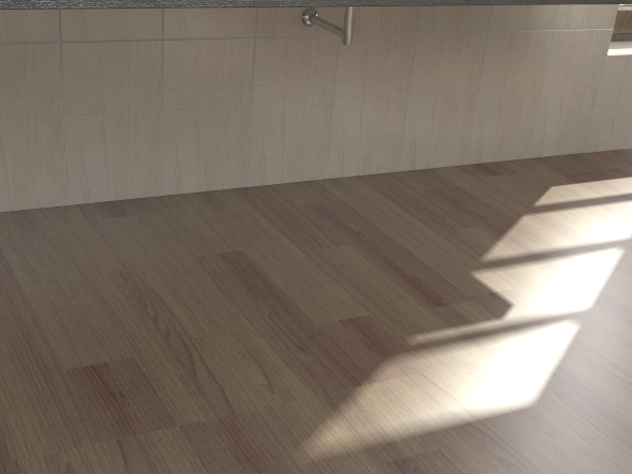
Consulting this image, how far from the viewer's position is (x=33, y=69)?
273 centimetres

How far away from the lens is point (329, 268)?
271 centimetres

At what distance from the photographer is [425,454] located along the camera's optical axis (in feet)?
6.38

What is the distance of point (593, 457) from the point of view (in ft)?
6.53

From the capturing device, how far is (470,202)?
10.8 ft

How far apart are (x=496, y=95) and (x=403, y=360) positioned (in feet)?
5.24

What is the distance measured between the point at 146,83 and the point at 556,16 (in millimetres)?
1578

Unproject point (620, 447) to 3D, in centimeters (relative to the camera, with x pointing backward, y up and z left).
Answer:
(-203, -46, -66)

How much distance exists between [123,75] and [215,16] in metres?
0.33

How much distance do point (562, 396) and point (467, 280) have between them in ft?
1.94

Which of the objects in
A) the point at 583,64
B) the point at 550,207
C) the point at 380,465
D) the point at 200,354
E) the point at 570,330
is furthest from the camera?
the point at 583,64

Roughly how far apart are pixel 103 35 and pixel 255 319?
3.26ft

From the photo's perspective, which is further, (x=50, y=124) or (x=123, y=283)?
(x=50, y=124)

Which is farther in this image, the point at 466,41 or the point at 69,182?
the point at 466,41

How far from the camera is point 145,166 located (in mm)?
3014

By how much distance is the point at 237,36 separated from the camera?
9.80 ft

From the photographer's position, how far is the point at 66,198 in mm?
2935

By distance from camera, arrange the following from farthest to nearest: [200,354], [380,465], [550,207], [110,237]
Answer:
[550,207] > [110,237] > [200,354] > [380,465]

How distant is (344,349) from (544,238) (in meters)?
1.04

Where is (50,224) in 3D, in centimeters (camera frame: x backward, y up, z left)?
(-281, 4, 78)

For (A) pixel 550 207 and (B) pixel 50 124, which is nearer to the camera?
(B) pixel 50 124

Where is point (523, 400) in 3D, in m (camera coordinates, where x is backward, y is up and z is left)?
(-2.17, -0.38, -0.48)

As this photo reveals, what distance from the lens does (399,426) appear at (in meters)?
2.03
